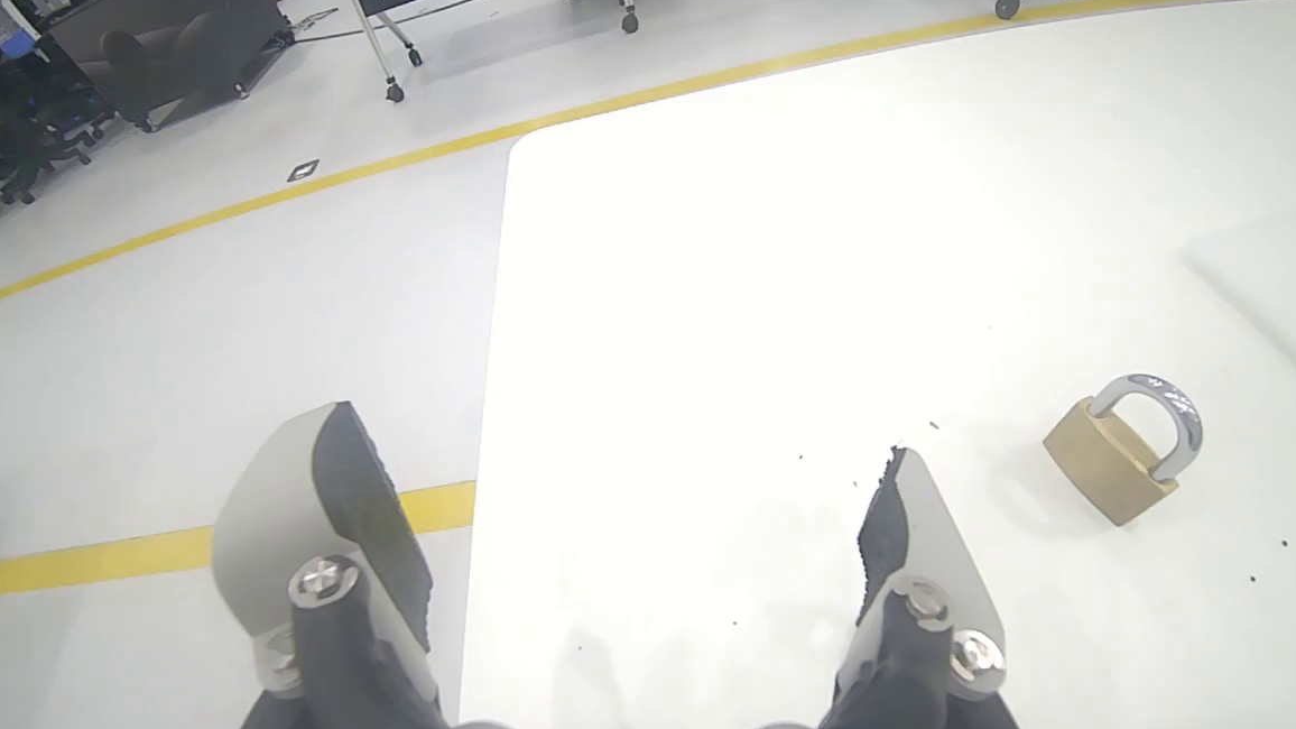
Input: Counting pixel columns from the left edge, does the silver shackle come before the middle column?
Output: No.
Input: If this photo were rotated 90 degrees counterclockwise, would the padlock end up nearer the bottom or top?
Output: Top.
Input: Splitting the image down the middle and listing items per half, on which half's list, right or left, does the silver shackle appear?
Output: Right.
Input: Does the padlock come before or after the image centre in a left-to-right scan?
Output: After.
